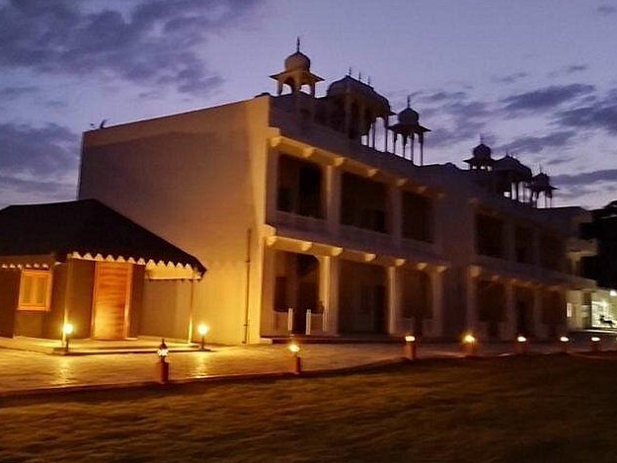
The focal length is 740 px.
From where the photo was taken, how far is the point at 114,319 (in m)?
21.5

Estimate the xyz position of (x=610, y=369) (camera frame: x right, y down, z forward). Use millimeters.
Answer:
(8266, 3772, 21697)

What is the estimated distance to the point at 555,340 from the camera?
46662 mm

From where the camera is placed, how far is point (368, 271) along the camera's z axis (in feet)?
111

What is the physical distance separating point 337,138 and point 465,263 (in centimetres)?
1291

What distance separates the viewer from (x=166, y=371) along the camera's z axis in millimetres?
13160

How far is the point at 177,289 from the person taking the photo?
1006 inches

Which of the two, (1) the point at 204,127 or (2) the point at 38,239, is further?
(1) the point at 204,127

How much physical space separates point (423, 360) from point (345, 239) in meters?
8.00

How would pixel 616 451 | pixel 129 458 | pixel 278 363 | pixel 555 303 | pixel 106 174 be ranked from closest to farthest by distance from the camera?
1. pixel 129 458
2. pixel 616 451
3. pixel 278 363
4. pixel 106 174
5. pixel 555 303

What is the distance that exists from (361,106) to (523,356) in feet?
44.5

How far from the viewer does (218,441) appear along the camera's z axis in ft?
28.1

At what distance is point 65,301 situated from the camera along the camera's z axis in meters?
17.6

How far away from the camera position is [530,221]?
47.1 metres

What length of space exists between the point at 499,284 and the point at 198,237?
22.8 metres

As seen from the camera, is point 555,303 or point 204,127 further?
point 555,303

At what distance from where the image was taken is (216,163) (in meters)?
25.3

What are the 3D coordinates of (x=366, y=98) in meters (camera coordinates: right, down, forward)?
(2.64, -6.08, 33.97)

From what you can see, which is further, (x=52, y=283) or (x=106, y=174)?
(x=106, y=174)

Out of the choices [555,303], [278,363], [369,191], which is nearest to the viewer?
[278,363]

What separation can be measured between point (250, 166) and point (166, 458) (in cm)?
1747

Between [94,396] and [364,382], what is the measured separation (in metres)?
5.77

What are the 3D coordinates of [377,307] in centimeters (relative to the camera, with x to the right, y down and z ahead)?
(308, 342, 3441)
